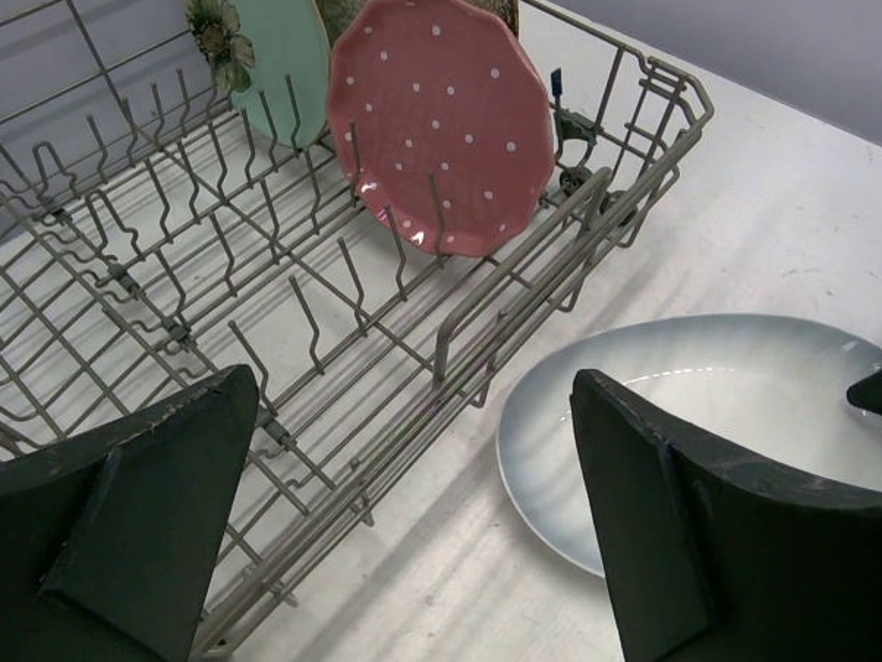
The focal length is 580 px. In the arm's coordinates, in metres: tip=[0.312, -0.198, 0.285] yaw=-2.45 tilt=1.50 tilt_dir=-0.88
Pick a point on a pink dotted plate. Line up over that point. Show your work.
Pink dotted plate: at (440, 91)
Spot straight below the gripper: (420, 584)
Error right in the image ≈ 0.011 m
Error up in the image ≈ 0.295 m
Image right, in the arm's axes = (cos(yaw), sin(yaw)) = (cos(-2.45), sin(-2.45)) = (-0.770, -0.638)
Image up, in the arm's axes = (-sin(yaw), cos(yaw)) = (0.638, -0.770)
Move = error right × image right + error up × image up = 0.011 × (-0.770, -0.638) + 0.295 × (0.638, -0.770) = (0.180, -0.234) m
New position = tip + move = (0.312, -0.198) + (0.180, -0.234) = (0.492, -0.432) m
Length of the move = √(0.180² + (-0.234)²) = 0.295 m
Lined up before the move (within 0.02 m)? 0.295 ≥ 0.02, so no
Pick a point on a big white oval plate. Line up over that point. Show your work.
Big white oval plate: at (759, 380)
Spot straight below the gripper: (420, 584)
Error right in the image ≈ 0.267 m
Error up in the image ≈ 0.150 m
Image right, in the arm's axes = (cos(yaw), sin(yaw)) = (cos(-2.45), sin(-2.45)) = (-0.770, -0.638)
Image up, in the arm's axes = (-sin(yaw), cos(yaw)) = (0.638, -0.770)
Move = error right × image right + error up × image up = 0.267 × (-0.770, -0.638) + 0.150 × (0.638, -0.770) = (-0.110, -0.286) m
New position = tip + move = (0.312, -0.198) + (-0.110, -0.286) = (0.202, -0.484) m
Length of the move = √((-0.110)² + (-0.286)²) = 0.306 m
Lined up before the move (within 0.02 m)? 0.306 ≥ 0.02, so no
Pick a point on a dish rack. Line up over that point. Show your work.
Dish rack: at (157, 255)
Spot straight below the gripper: (420, 584)
Error right in the image ≈ -0.219 m
Error up in the image ≈ 0.239 m
Image right, in the arm's axes = (cos(yaw), sin(yaw)) = (cos(-2.45), sin(-2.45)) = (-0.770, -0.638)
Image up, in the arm's axes = (-sin(yaw), cos(yaw)) = (0.638, -0.770)
Move = error right × image right + error up × image up = -0.219 × (-0.770, -0.638) + 0.239 × (0.638, -0.770) = (0.321, -0.044) m
New position = tip + move = (0.312, -0.198) + (0.321, -0.044) = (0.633, -0.242) m
Length of the move = √(0.321² + (-0.044)²) = 0.324 m
Lined up before the move (within 0.02 m)? 0.324 ≥ 0.02, so no
